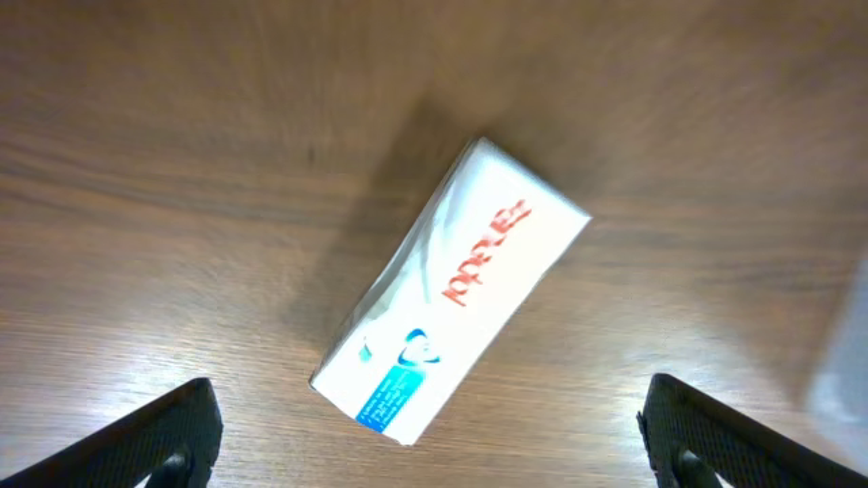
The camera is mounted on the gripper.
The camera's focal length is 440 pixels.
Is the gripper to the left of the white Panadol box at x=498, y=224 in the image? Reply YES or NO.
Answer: YES
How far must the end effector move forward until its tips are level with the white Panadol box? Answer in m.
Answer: Approximately 0.076 m
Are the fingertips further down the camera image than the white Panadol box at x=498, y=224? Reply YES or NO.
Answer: YES
